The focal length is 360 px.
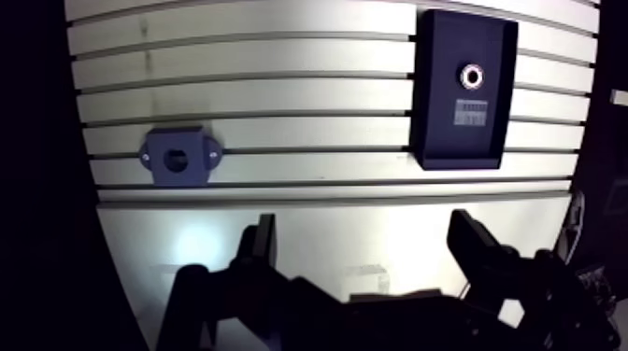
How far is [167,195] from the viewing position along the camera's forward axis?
1.640 feet

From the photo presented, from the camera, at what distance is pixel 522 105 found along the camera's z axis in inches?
17.58

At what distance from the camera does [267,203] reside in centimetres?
50.0

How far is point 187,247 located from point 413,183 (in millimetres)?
351

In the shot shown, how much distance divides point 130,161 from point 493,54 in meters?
0.528

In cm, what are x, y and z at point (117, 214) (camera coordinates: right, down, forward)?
(-27.9, 5.4, 49.6)

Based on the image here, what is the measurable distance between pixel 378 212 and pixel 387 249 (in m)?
0.070

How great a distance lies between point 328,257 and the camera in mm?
535

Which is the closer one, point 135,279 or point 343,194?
point 343,194

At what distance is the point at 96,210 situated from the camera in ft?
1.617

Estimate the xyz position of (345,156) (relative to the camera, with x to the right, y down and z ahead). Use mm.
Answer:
(60, -31, 479)

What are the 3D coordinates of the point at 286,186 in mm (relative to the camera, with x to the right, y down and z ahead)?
(-19, 10, 498)

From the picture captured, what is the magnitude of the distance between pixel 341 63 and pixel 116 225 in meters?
0.408

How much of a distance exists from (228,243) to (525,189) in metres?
0.485

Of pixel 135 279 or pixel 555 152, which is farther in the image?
pixel 135 279

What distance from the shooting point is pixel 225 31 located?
40.4cm

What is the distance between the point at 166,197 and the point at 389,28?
0.384 metres

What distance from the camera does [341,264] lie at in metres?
0.542

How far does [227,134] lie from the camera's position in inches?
18.21

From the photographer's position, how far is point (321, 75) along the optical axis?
0.437 m

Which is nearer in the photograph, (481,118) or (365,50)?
(365,50)
